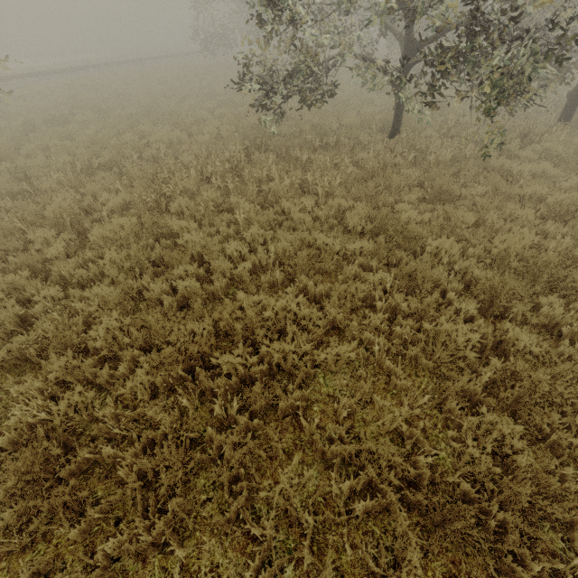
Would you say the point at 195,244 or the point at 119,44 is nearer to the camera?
the point at 195,244

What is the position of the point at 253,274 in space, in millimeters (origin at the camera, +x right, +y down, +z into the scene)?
(-665, -278, 5391)

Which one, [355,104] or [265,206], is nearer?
[265,206]

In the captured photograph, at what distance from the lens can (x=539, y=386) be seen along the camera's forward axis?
10.5ft

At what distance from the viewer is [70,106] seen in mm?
16219

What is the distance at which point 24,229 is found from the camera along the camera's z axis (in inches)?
248

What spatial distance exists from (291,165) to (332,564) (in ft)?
26.2

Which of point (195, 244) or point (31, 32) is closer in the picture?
point (195, 244)

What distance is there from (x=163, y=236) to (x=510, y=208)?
7.94 metres

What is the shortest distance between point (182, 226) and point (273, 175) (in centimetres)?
288

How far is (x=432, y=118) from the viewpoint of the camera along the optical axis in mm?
12430

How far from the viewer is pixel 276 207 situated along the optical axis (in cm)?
692

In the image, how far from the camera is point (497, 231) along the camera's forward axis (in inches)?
242

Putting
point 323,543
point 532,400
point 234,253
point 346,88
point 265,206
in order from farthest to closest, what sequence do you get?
point 346,88
point 265,206
point 234,253
point 532,400
point 323,543

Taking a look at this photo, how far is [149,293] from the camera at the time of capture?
15.8 feet

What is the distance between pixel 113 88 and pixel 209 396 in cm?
2668

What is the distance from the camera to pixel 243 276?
5.06m

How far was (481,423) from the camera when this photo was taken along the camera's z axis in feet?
10.4

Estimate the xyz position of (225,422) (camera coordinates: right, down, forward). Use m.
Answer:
(-0.76, 1.60, 3.46)

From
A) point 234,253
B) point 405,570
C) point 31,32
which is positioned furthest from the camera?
point 31,32

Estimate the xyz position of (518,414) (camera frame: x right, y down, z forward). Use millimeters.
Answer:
(2692, 1476, 3385)
